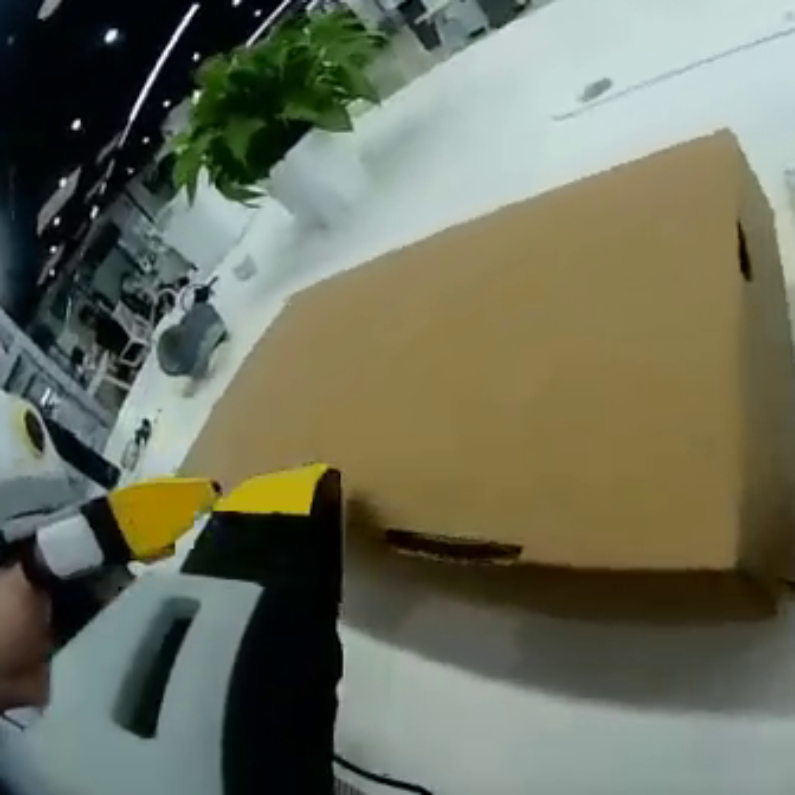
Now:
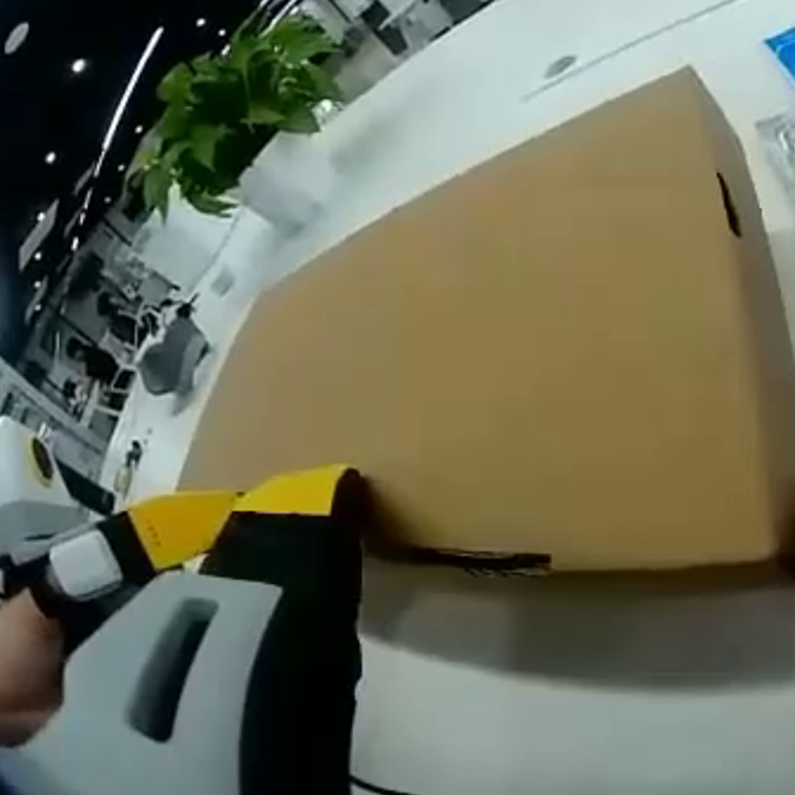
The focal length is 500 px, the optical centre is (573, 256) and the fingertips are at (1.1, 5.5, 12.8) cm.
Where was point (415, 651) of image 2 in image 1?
[418, 655]
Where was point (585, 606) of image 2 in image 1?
[582, 626]
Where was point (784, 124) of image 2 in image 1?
out of view
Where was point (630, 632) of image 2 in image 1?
[623, 653]
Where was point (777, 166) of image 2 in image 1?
out of view
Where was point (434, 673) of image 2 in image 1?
[436, 676]
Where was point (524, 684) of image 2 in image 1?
[523, 694]
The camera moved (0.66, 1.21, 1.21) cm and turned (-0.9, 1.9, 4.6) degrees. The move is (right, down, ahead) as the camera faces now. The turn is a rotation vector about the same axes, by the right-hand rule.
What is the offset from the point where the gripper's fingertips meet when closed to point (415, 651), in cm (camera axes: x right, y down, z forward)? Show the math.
Same point in image 1: (418, 655)
Lens distortion: too large to triangulate
Depth: about 16.7 cm
Right of the camera: about -7.3 cm
Down from the camera: about 18.2 cm
Offset = (right, down, depth) - fingertips = (-7.3, 18.2, 16.7) - (1.1, 5.5, 12.8) = (-8.4, 12.7, 3.9) cm
Would the fingertips close on that exact spot? no
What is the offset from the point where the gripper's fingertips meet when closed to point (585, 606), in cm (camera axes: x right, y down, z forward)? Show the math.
Same point in image 1: (582, 626)
Lens distortion: too large to triangulate
Depth: about 15.2 cm
Right of the camera: about 0.5 cm
Down from the camera: about 13.0 cm
Offset = (right, down, depth) - fingertips = (0.5, 13.0, 15.2) - (1.1, 5.5, 12.8) = (-0.6, 7.5, 2.4) cm
Would the fingertips close on that exact spot? no
